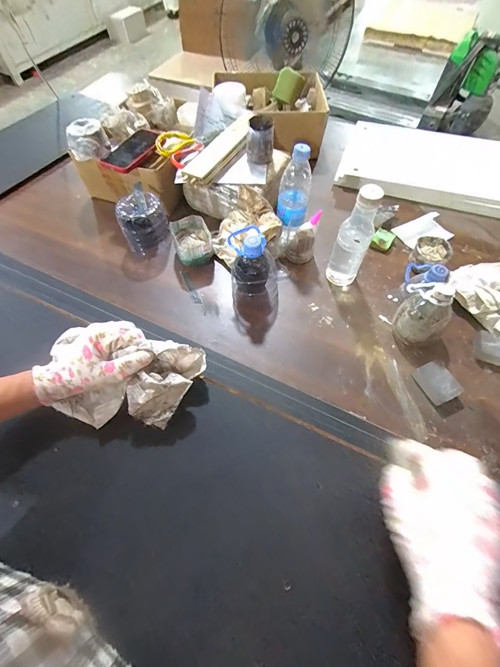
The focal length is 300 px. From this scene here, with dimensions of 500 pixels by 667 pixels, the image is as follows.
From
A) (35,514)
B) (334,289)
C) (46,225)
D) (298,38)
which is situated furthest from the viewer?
(298,38)

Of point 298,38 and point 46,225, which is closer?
point 46,225

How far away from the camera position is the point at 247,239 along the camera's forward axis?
534 millimetres

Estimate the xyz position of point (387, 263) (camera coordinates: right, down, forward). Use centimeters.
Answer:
(32.0, -16.3, 69.3)

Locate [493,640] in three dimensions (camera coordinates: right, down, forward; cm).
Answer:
(17.3, 21.8, 21.1)

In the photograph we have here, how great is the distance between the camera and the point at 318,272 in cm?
67.7

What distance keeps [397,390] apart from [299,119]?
2.343 ft

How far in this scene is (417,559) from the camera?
0.24m

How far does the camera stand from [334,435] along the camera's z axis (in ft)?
1.20

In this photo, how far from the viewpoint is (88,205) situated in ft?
2.71

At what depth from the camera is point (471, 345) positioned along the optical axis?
1.915 ft

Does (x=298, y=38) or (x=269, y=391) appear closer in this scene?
(x=269, y=391)

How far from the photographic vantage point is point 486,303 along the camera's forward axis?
0.59 metres

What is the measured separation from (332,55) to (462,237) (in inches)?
34.85

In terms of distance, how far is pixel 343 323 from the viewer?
610 millimetres

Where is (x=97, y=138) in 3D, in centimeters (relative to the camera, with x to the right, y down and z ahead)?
(-34.6, -44.4, 67.7)

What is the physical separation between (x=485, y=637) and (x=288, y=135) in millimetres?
954

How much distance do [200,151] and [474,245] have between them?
0.69 metres

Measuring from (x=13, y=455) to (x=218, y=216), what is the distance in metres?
0.65

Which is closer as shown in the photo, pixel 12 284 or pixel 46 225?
pixel 12 284

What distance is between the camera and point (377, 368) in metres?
0.56

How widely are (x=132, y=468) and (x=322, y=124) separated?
92.2 cm

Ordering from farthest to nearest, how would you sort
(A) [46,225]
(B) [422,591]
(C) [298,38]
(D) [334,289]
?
(C) [298,38], (A) [46,225], (D) [334,289], (B) [422,591]
